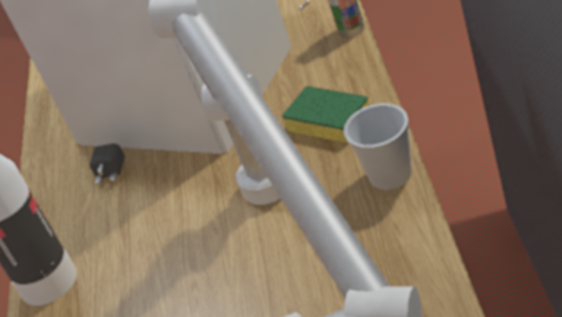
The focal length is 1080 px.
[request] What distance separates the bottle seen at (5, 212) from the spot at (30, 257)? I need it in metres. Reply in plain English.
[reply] A string stretched from the bottle seen at (5, 212) to the spot at (30, 257) would measure 0.08m.
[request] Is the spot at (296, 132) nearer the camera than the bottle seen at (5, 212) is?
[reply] no
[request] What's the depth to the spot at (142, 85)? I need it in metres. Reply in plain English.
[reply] The image puts the spot at (142, 85) at a depth of 1.50m.
